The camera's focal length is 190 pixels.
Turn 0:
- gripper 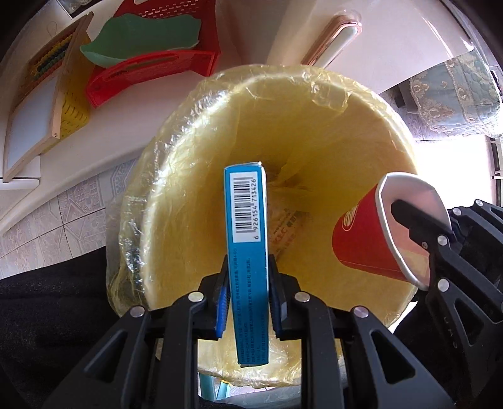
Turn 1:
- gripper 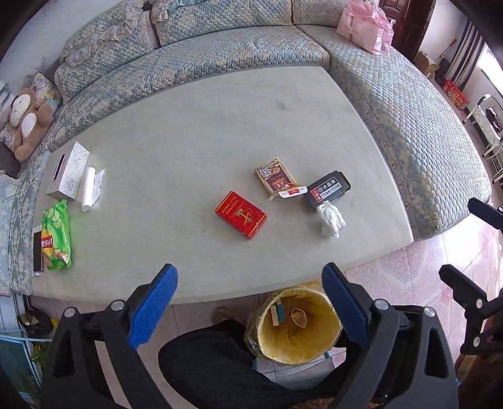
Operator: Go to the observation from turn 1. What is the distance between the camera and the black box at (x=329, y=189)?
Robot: 14.7 inches.
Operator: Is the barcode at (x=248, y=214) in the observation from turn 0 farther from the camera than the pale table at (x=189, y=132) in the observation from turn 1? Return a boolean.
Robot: False
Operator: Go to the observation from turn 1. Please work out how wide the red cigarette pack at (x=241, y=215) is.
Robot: 2.2 inches.
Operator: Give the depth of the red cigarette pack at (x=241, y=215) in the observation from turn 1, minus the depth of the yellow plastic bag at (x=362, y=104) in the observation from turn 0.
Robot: 10.4 inches.
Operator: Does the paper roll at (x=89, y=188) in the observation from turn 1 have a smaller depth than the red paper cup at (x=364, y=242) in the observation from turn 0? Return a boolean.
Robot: False
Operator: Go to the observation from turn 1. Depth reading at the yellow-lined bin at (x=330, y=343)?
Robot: 17.4 inches.
